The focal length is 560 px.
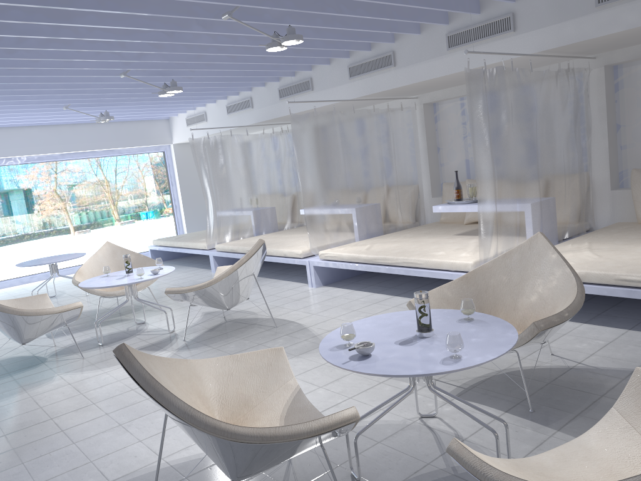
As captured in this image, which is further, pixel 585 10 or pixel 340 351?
pixel 585 10

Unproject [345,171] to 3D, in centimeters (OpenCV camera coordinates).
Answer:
(29, -77, 627)

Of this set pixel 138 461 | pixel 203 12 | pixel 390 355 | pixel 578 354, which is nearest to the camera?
pixel 390 355

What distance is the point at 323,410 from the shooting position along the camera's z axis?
298 centimetres

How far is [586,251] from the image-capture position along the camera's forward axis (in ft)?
13.5

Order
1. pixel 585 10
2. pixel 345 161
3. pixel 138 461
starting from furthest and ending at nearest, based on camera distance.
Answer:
pixel 345 161
pixel 585 10
pixel 138 461

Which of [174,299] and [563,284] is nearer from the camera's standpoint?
[563,284]

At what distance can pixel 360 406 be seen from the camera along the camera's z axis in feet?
9.76

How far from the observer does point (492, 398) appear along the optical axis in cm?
288

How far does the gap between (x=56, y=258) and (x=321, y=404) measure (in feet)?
17.4

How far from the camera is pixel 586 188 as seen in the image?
527 centimetres

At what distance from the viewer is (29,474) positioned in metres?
2.69

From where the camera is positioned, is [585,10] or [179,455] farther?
[585,10]

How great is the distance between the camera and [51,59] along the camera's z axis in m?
4.72

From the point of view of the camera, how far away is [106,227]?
1127 cm

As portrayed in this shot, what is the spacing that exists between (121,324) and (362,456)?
3.65 m

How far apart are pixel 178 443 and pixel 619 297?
3.43 meters

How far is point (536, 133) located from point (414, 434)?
2.98 metres

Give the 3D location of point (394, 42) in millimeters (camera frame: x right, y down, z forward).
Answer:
(778, -2071, 5821)

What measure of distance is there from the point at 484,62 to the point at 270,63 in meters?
2.68

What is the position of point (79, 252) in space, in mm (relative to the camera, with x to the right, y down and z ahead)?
(-4758, 228, 10946)

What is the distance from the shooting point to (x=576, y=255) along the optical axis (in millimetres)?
4079

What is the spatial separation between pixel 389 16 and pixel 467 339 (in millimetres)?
3430
